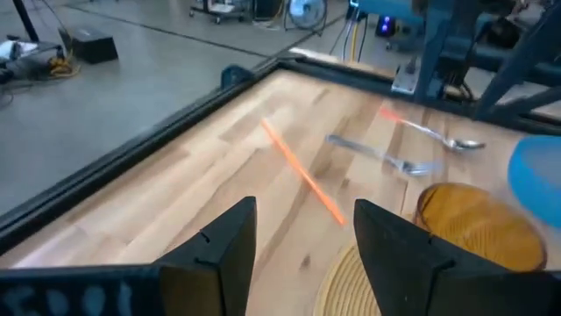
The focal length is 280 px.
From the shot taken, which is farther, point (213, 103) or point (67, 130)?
point (67, 130)

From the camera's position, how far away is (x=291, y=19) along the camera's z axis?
12.767 ft

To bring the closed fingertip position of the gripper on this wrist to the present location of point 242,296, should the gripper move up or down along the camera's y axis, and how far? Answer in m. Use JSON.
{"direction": "down", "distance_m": 0.021}

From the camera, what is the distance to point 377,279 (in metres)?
0.086

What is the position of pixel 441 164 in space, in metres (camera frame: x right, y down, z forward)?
(0.259, 0.006, 0.462)

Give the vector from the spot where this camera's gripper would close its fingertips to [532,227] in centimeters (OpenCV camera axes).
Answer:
(17.8, 3.1, 10.2)

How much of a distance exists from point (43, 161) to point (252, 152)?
177.2cm

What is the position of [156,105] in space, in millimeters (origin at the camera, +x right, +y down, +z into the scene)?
(-990, -429, 2213)

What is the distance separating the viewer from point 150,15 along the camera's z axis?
159.13 inches

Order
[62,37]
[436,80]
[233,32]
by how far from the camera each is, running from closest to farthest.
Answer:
[436,80] < [62,37] < [233,32]

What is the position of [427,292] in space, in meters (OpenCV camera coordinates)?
(0.032, 0.029, 0.063)

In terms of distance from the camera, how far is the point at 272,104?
577 millimetres

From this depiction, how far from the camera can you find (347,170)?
43.2cm

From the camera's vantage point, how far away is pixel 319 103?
59.9 centimetres

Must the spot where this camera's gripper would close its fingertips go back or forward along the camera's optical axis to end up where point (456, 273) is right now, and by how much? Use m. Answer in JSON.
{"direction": "back", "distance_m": 0.053}

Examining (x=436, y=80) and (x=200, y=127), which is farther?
(x=436, y=80)

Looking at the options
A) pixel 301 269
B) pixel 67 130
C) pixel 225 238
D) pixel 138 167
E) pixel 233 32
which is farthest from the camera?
pixel 233 32

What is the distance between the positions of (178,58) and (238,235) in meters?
3.271

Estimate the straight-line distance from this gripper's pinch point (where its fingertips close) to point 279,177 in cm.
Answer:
29.9

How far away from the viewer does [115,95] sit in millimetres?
2283

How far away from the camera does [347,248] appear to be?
1.041 ft

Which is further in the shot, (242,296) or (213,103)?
(213,103)

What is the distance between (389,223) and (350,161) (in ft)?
1.224

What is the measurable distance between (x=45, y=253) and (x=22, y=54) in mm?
3232

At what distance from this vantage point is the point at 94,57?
274.7cm

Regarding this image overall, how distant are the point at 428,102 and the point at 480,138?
130 mm

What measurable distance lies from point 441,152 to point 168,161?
44.9cm
